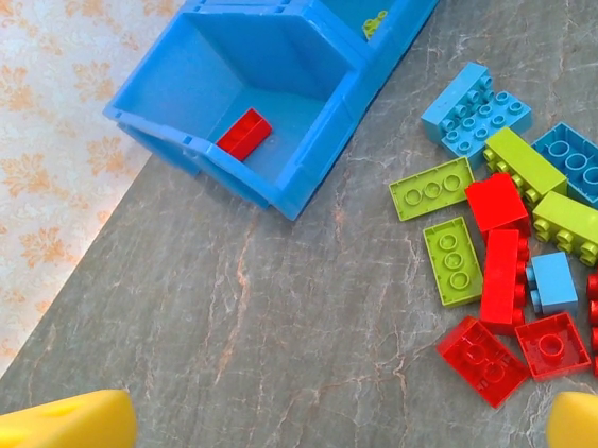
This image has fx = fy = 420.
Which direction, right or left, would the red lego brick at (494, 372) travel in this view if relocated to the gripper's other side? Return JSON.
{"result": "left"}
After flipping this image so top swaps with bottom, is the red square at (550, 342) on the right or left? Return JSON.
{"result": "right"}
